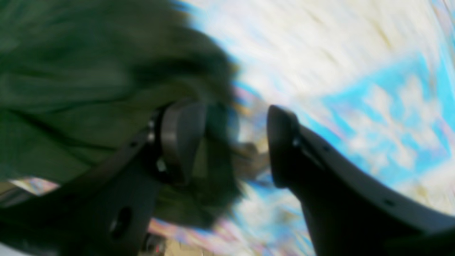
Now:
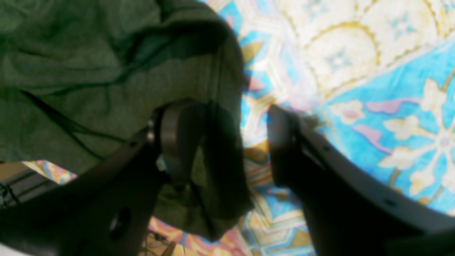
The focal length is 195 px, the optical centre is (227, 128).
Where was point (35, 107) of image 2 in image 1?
[36, 128]
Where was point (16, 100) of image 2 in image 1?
[15, 122]
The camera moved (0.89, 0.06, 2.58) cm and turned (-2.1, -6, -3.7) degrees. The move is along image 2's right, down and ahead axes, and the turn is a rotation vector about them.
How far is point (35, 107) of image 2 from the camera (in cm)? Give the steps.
In image 1: (36, 128)
Lens distortion: small
Corrected for the turn = (36, 128) rotated by (2.1, 6, 3.7) degrees = (73, 111)
Disparity in x = 73 - 35 = 38 px
Pixels from centre = 73 - 227 = -154 px
Depth = (focal length * move right - pixels from centre * move ahead) / disparity = (195 * 0.89 - (-154) * 2.58) / 38 = (173.55 - (-397.32)) / 38 = 570.87 / 38 = 15.0 cm
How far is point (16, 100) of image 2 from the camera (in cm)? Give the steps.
In image 1: (15, 122)
Lens distortion: too large to triangulate
Depth ≈ 15.3 cm
